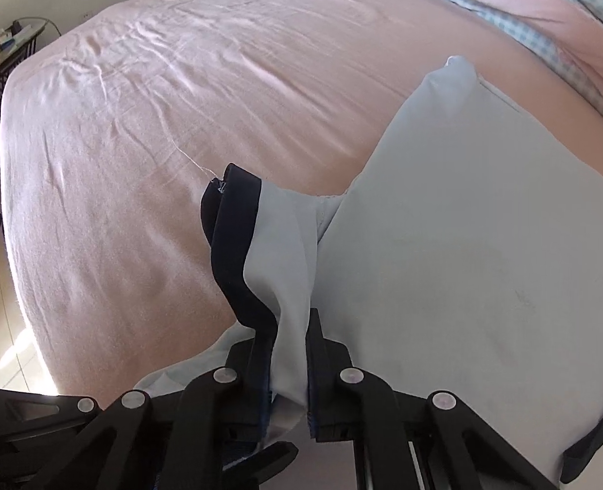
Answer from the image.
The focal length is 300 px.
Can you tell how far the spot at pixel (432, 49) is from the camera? about 28.0 centimeters
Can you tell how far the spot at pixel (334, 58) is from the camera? about 26.0 centimeters
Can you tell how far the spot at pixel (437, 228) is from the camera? about 15.4 centimeters
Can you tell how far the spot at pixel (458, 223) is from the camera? about 15.5 centimeters
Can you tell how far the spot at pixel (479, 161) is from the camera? about 17.6 centimeters
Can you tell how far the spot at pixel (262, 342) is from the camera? about 9.7 centimeters
